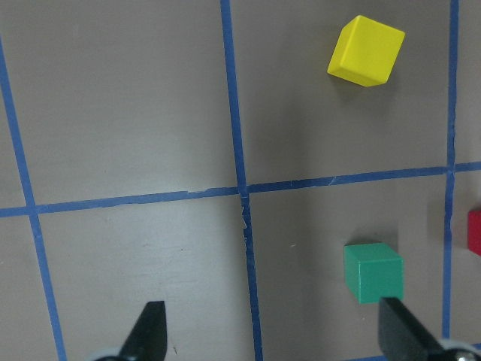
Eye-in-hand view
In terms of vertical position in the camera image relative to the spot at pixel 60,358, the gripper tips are further up.
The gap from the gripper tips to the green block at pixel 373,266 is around 24.2 cm.
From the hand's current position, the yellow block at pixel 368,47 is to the right.
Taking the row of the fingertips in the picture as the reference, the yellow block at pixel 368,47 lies above it.
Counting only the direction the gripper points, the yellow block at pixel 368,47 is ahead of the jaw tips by 18.7 cm.
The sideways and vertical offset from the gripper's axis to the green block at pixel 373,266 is 12.3 cm right and 5.4 cm down.
